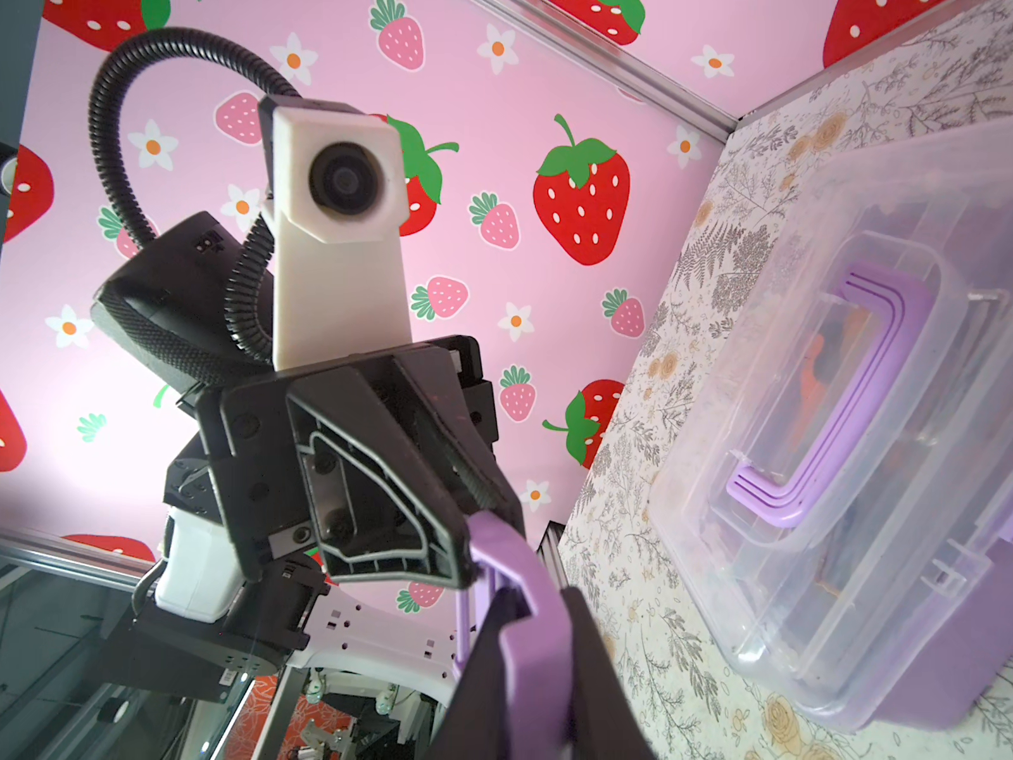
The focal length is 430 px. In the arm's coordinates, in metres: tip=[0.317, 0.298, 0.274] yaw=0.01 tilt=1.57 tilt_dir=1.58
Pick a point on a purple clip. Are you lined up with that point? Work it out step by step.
Purple clip: pixel (521, 578)
Going straight down, the gripper lands at: (534, 614)
Error right in the image ≈ 0.015 m (measured in the arm's xy plane; from this camera angle, the point appears left of the landing spot)
Error up in the image ≈ -0.005 m (measured in the arm's xy plane; from this camera angle, the point appears above the landing spot)
Image right, in the arm's axes = (cos(yaw), sin(yaw)) = (cos(0.01), sin(0.01)) = (1.000, 0.010)
Image up, in the arm's axes = (-sin(yaw), cos(yaw)) = (-0.010, 1.000)
Move = error right × image right + error up × image up = 0.015 × (1.000, 0.010) + (-0.005) × (-0.010, 1.000) = (0.015, -0.005) m
Goal = tip + move = (0.317, 0.298) + (0.015, -0.005) = (0.332, 0.293) m
Length of the move = √(0.015² + (-0.005)²) = 0.016 m
Lined up (within 0.02 m)? 0.016 < 0.02, so yes
